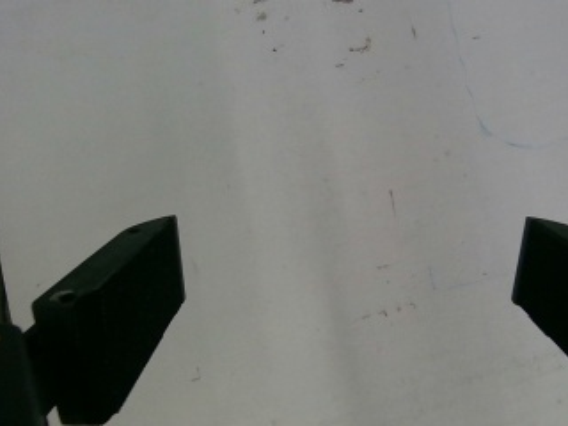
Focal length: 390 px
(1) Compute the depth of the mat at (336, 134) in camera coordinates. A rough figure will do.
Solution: 0.23 m
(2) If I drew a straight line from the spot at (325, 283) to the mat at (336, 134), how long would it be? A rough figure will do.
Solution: 0.09 m
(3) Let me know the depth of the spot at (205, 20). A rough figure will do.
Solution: 0.24 m
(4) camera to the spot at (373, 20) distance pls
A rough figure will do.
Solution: 0.24 m
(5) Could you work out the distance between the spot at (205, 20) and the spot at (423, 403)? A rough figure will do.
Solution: 0.27 m
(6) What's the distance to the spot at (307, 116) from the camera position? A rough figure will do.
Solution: 0.24 m
